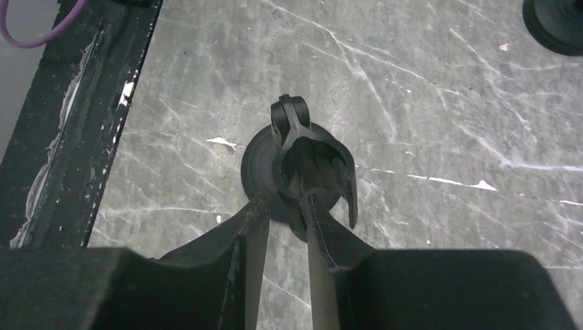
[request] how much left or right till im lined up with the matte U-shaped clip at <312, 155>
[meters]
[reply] Right 0.014m
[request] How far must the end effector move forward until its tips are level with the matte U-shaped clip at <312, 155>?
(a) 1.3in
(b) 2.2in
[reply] a
